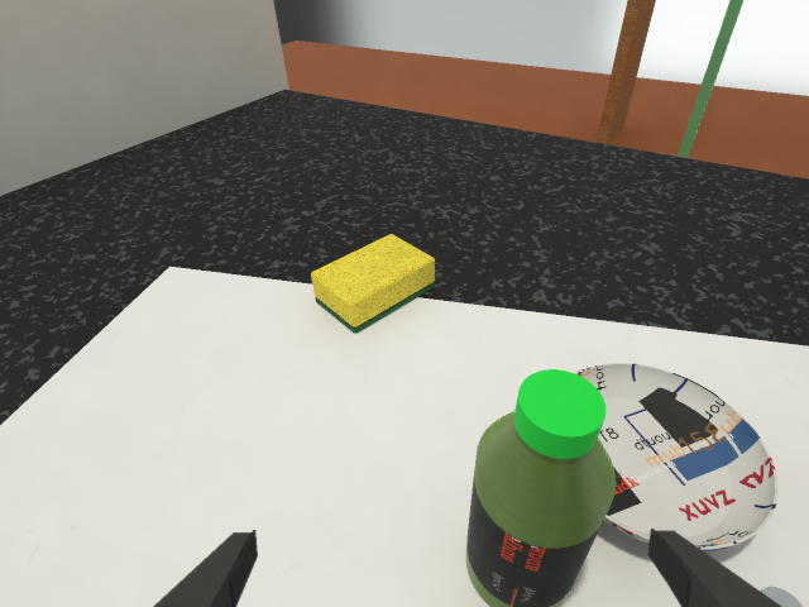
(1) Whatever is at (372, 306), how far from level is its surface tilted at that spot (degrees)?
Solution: 90
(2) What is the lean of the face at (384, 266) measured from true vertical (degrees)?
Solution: 90
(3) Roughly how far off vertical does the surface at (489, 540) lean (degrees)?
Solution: 0
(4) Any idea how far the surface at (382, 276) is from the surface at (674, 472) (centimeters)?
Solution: 24.5
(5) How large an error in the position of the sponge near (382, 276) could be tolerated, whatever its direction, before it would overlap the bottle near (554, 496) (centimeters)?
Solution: 17.7
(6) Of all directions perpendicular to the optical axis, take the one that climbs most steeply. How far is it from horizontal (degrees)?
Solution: 51
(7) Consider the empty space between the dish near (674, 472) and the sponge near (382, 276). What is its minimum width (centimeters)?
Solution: 15.4
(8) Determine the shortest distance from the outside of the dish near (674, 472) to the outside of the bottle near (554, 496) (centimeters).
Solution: 1.2
